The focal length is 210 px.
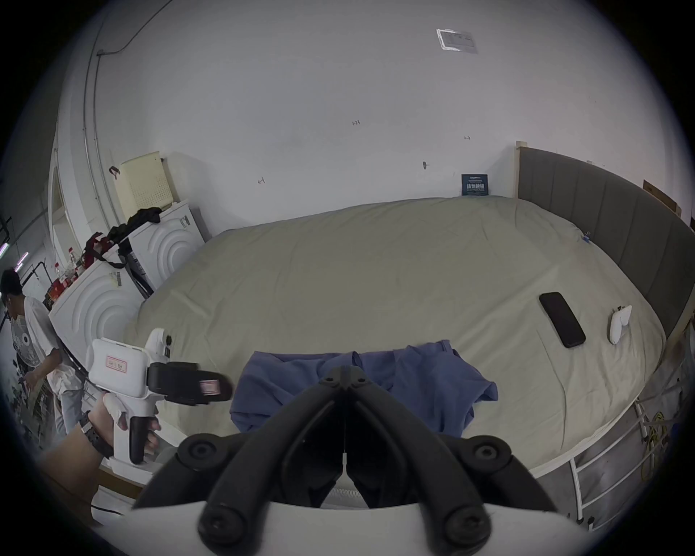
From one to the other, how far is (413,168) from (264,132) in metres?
0.885

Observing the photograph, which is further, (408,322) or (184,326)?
(184,326)

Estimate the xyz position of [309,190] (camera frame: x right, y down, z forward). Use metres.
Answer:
(-0.225, -0.518, 1.136)

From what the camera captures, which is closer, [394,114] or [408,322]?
[408,322]

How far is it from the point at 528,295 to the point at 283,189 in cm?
127.2

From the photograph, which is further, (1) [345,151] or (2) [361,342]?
(1) [345,151]

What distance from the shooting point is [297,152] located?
1.006m

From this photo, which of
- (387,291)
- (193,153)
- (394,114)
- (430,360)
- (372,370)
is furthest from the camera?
(193,153)

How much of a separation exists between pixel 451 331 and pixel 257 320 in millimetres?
429

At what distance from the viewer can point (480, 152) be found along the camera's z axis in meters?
0.862

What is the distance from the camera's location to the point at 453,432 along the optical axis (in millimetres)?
156

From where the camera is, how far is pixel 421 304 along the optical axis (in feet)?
1.352

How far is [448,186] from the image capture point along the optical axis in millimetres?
1018

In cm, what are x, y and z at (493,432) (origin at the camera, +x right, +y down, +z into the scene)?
(20.4, 21.5, 18.4)

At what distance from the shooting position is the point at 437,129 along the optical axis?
2.763 feet

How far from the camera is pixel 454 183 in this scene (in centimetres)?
100.1

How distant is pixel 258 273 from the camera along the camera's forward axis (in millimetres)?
653

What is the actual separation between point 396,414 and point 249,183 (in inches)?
55.79

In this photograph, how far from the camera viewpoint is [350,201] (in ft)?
3.768

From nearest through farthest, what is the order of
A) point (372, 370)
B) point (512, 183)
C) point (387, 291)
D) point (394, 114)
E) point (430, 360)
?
point (430, 360)
point (372, 370)
point (387, 291)
point (394, 114)
point (512, 183)

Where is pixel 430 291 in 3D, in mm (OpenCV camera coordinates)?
(185, 30, 433)

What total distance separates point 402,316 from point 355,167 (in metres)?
0.941

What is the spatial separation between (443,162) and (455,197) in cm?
21.4
